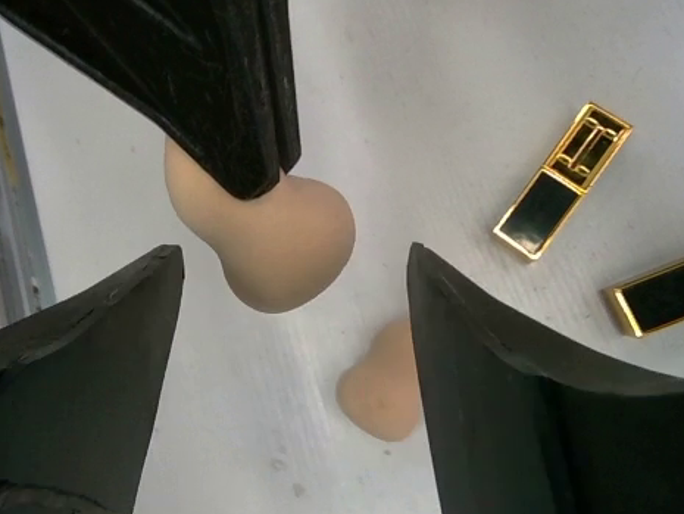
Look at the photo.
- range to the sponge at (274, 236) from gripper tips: 0.6 inches
